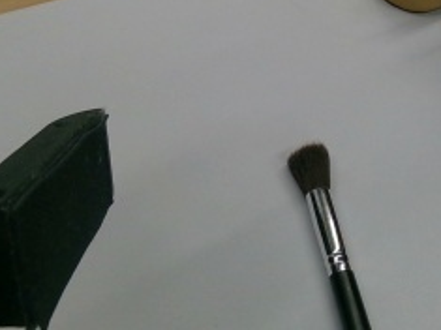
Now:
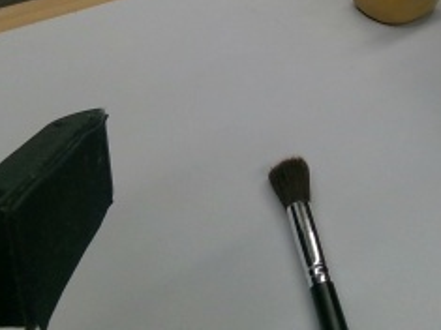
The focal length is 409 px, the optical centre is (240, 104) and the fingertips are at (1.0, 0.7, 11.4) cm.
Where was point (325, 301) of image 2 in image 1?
[345, 291]
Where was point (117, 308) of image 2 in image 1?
[126, 292]
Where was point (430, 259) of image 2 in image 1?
out of view
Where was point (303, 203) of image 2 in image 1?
[323, 190]
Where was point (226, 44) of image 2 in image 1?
[243, 27]
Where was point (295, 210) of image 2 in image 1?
[315, 197]
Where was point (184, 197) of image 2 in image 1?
[199, 181]
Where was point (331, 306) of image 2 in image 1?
[351, 296]
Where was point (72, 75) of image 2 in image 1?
[85, 56]
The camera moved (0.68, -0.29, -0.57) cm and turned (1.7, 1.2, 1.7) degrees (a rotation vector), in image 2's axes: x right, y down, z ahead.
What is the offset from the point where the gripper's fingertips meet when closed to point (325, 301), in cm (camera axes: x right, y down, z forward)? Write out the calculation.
Same point in image 1: (345, 291)
Lens distortion: small
Corrected for the turn = (345, 291) rotated by (-1.7, -1.2, -1.7) degrees = (343, 302)
Parallax in x = 343 − 325 = 18 px
Pixels from centre = 343 − 240 = 103 px
Depth = (focal length × move right − pixels from centre × move ahead) ÷ parallax = (409 × 0.68 − 103 × (-0.57)) ÷ 18 = (278.12 − (-58.71)) ÷ 18 = 336.83 ÷ 18 = 18.7 cm
Right of the camera = (x − centre x) × depth ÷ focal length = (325 − 240) × 18.7 ÷ 409 = 3.9 cm
Down from the camera = (y − centre y) × depth ÷ focal length = (301 − 104) × 18.7 ÷ 409 = 9.0 cm
From the fingertips = (right, down, depth) − fingertips = (3.9, 9.0, 18.7) − (1.0, 0.7, 11.4) = (2.9, 8.3, 7.3) cm
Between the fingers? no
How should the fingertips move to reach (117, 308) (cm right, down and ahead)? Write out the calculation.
Same point in image 1: (126, 292)
Lens distortion: small, but the point shifts too little to triangulate reliably
Estimated depth ≈ 19.7 cm
Right of the camera = (x − centre x) × depth ÷ focal length = (117 − 240) × 19.7 ÷ 409 = -5.9 cm
Down from the camera = (y − centre y) × depth ÷ focal length = (308 − 104) × 19.7 ÷ 409 = 9.8 cm
From the fingertips = (right, down, depth) − fingertips = (-5.9, 9.8, 19.7) − (1.0, 0.7, 11.4) = (-6.9, 9.1, 8.3) cm
Between the fingers? no
